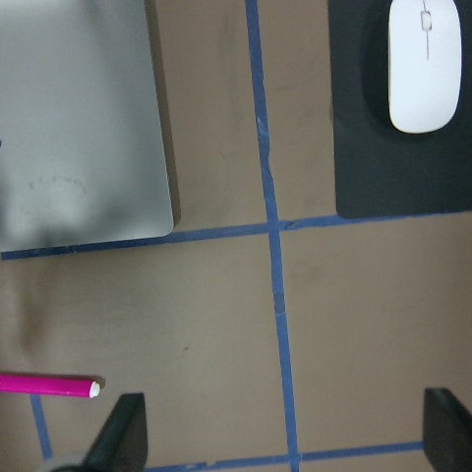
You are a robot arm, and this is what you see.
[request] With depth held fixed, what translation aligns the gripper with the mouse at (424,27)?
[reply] Right 12.8 centimeters; up 20.0 centimeters
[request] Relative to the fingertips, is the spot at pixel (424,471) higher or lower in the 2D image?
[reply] Lower
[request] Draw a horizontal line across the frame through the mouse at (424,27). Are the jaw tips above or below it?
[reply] Below
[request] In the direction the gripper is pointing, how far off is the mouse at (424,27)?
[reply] 22.6 centimeters
